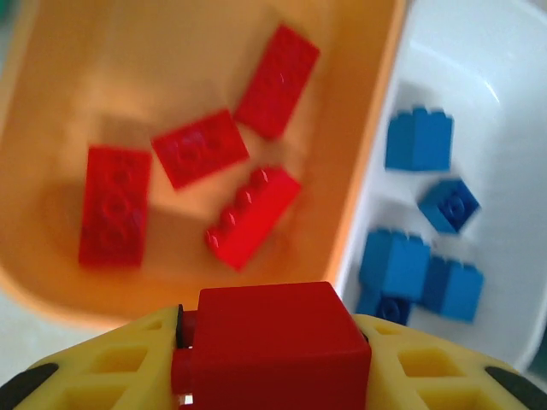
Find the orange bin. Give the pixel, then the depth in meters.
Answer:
(51, 291), 0.145 meters

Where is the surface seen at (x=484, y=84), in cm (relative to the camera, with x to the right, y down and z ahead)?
(17.8, -10.1, 27.3)

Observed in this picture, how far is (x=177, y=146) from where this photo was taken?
18.6 cm

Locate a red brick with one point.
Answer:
(279, 341)

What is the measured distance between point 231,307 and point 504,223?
268mm

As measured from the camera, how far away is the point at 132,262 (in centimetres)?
18.5

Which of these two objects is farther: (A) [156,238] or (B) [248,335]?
(A) [156,238]

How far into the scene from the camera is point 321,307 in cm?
8.1

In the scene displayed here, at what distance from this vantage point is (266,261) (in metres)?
0.224

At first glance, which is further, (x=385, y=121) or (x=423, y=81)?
(x=423, y=81)

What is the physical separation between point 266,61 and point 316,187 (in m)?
0.083

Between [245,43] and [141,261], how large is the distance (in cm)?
15.1

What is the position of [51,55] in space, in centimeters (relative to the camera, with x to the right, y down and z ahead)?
(-9.5, -6.7, 14.7)

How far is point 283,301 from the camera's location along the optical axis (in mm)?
84

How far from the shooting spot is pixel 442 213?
0.245m

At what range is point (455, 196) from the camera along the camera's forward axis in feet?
0.817

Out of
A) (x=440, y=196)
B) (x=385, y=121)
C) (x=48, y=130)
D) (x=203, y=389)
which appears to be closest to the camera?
(x=203, y=389)

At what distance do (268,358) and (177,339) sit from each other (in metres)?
0.022

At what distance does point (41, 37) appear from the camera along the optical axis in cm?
13.5

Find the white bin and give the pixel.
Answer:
(513,86)
